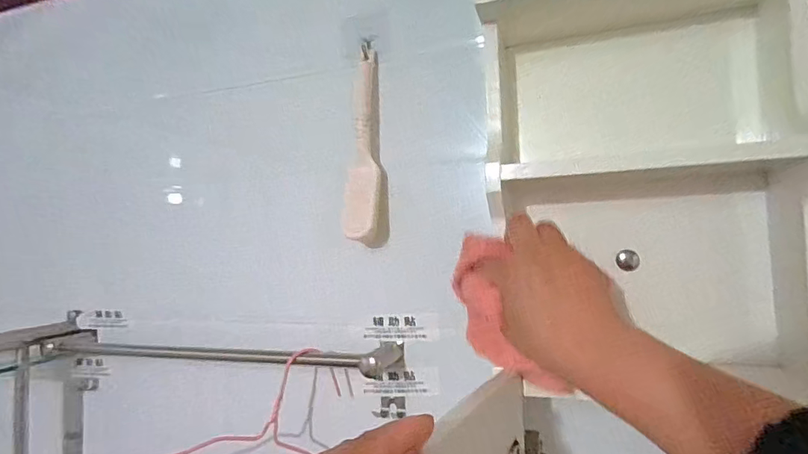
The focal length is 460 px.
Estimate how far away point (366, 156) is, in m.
0.49
